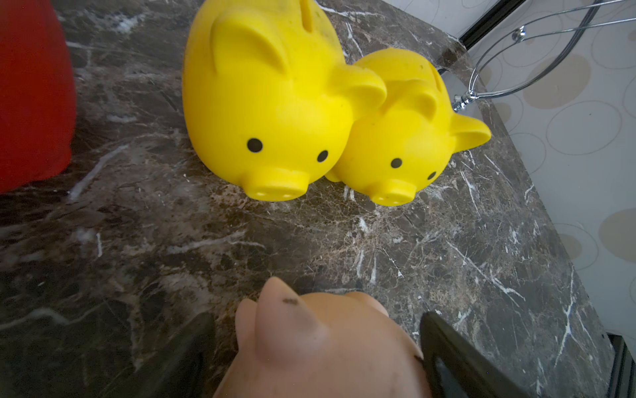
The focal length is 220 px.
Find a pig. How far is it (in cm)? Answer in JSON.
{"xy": [277, 98], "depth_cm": 9.7}
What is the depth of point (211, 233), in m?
0.15
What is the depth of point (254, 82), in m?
0.09
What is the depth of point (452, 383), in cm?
8.0
